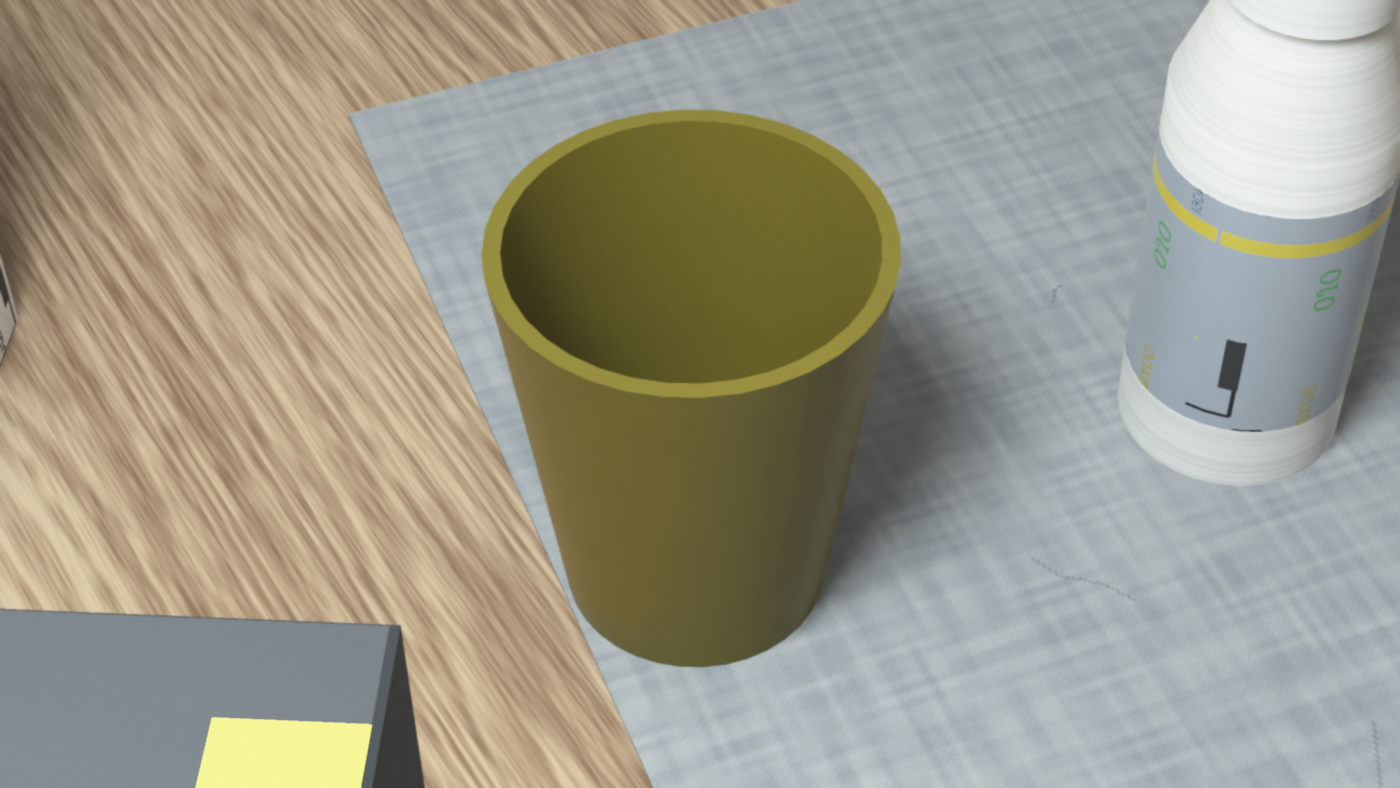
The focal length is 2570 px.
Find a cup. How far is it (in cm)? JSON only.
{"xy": [693, 297], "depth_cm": 45.9}
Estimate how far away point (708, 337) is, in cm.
46.4
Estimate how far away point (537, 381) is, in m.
0.405
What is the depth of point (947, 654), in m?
0.458
